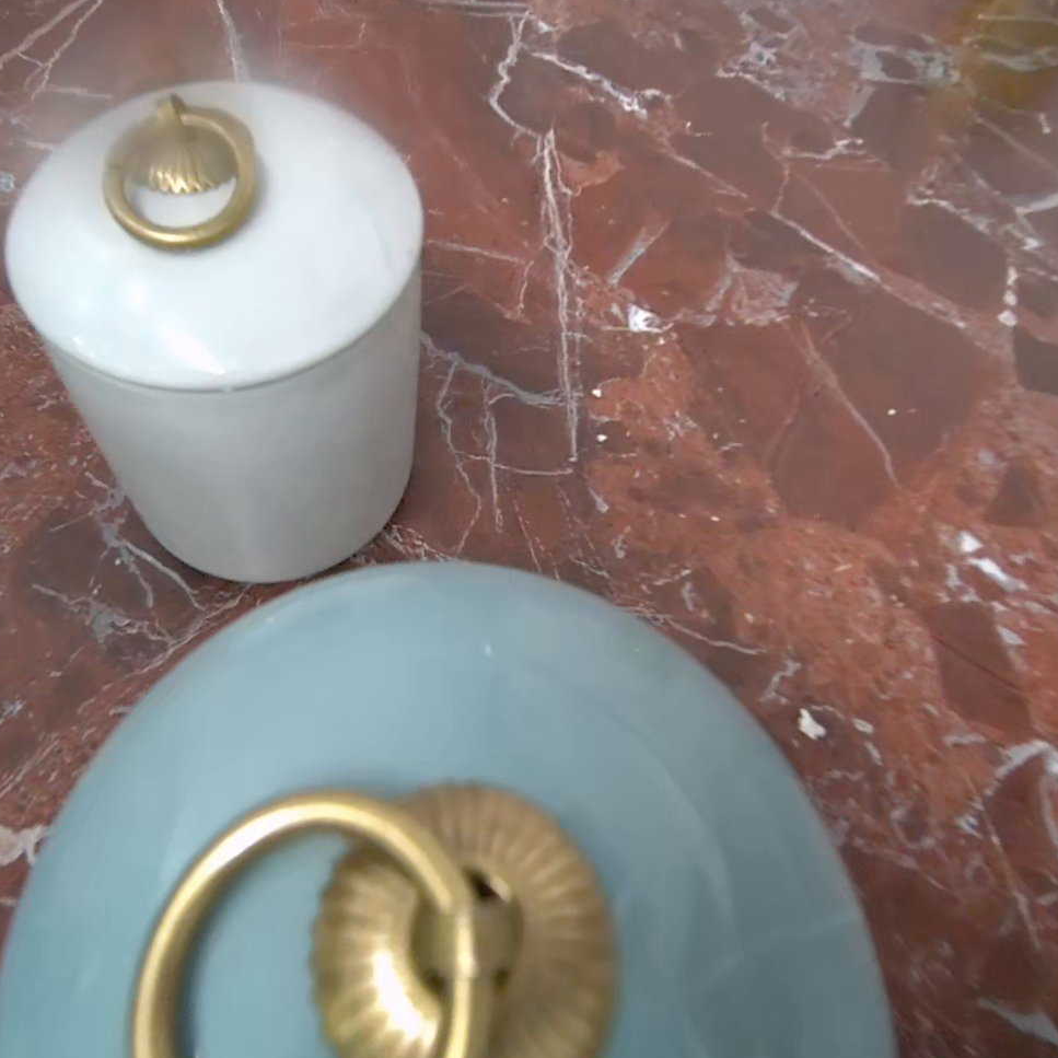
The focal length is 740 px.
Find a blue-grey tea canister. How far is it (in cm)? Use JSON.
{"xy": [437, 929], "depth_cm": 5.0}
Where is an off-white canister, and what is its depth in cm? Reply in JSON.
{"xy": [218, 227], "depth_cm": 11.7}
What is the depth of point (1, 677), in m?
0.173
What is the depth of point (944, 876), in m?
0.160
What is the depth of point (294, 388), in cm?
12.5
